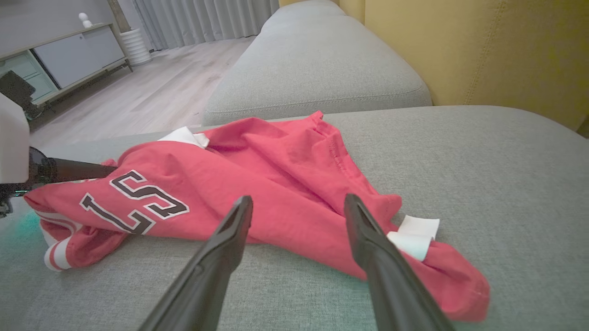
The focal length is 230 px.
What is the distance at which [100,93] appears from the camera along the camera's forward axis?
205.1 centimetres

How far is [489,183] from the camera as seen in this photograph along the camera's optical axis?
0.208 metres

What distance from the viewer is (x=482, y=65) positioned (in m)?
0.409

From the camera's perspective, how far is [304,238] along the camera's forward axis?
159mm

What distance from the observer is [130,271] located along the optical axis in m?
0.180

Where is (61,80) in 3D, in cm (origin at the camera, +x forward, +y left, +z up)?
(173.0, 188.5, 83.4)

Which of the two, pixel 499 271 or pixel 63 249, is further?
pixel 63 249

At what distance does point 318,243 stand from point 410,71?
1.832 feet

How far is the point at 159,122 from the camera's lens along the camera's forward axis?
1336mm

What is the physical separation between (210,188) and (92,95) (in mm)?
2683

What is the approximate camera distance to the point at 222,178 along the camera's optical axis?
0.625 ft

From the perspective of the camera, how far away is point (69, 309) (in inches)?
6.48

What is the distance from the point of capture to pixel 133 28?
2.828m

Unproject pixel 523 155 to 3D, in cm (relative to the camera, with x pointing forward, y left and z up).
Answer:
(23.5, -24.8, 3.0)

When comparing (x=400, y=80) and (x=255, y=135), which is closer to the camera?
(x=255, y=135)

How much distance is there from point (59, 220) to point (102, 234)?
0.139ft

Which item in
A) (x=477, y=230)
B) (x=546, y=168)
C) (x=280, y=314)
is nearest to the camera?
(x=280, y=314)

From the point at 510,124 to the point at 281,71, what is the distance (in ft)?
1.580

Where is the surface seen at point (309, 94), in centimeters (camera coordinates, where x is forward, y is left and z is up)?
(50.3, -3.2, 20.0)

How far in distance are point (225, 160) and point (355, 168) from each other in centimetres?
12.8

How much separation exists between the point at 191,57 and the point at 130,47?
0.724 meters

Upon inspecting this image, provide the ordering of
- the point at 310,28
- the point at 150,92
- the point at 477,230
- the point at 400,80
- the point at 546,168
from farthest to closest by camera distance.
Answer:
the point at 150,92
the point at 310,28
the point at 400,80
the point at 546,168
the point at 477,230

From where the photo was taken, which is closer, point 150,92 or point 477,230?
point 477,230
